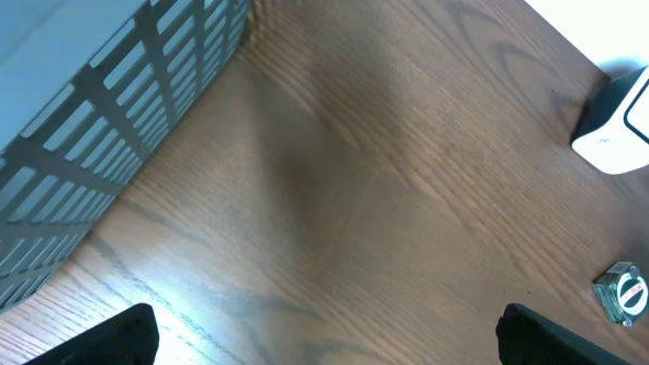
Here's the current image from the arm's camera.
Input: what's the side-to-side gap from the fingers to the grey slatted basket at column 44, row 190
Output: 14.5cm to the left
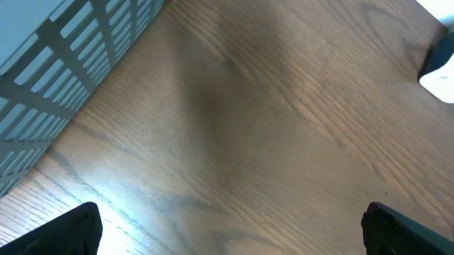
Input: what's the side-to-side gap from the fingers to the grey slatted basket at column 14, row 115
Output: 14.3cm to the left
